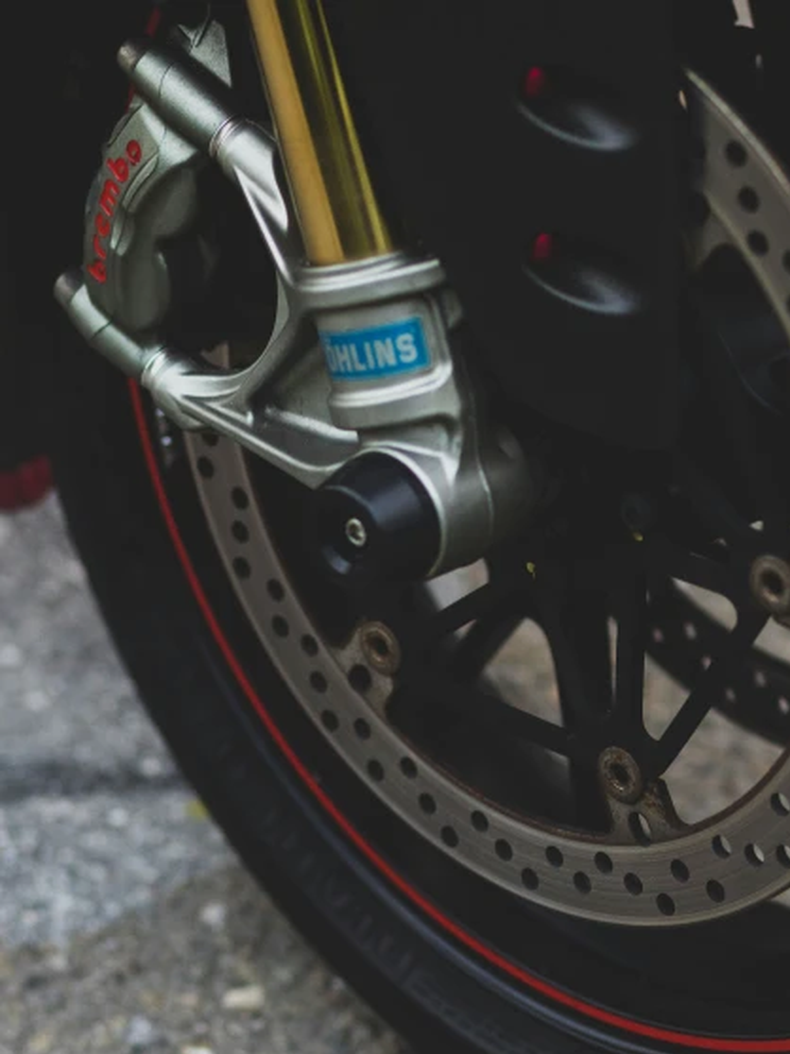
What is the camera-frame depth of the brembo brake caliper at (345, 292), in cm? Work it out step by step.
Edges: (137, 42), (384, 574)
Real span across the view ≈ 25.4 cm
Span in pixels = sqrt((384 - 137)^2 + (574 - 42)^2) = 587 px
Focal length ≈ 5140 px
Depth = focal length * real span / span in pixels = 5140 * 25.4 / 587 = 222.4 cm
